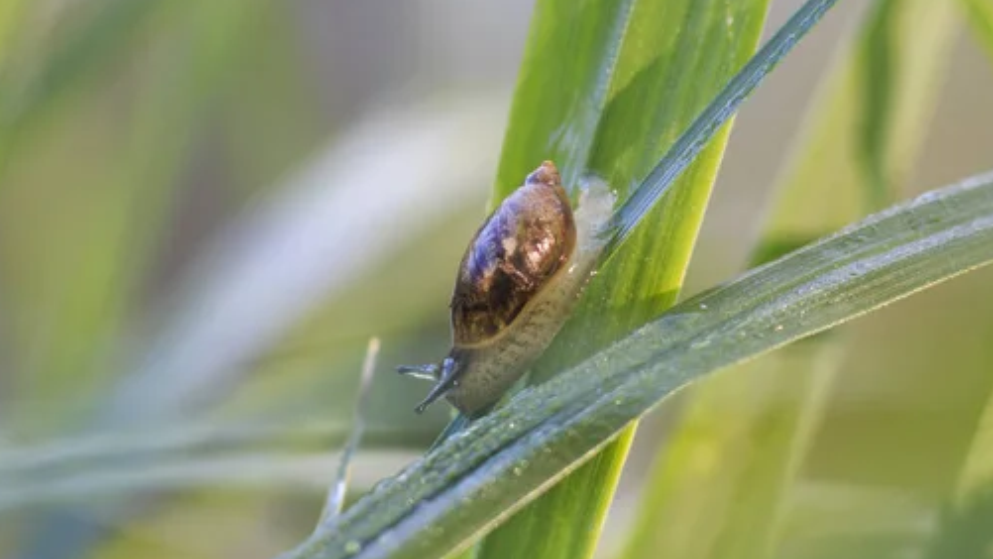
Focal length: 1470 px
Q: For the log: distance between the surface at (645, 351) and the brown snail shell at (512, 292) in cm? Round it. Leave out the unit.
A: 2
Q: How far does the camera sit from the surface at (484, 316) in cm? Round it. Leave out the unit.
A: 8
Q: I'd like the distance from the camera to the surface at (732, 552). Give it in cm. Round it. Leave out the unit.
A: 9
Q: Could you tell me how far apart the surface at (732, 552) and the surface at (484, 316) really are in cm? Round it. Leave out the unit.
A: 2
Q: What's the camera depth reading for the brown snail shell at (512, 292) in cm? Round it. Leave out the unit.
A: 8
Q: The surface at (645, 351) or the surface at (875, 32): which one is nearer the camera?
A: surface at (645, 351)
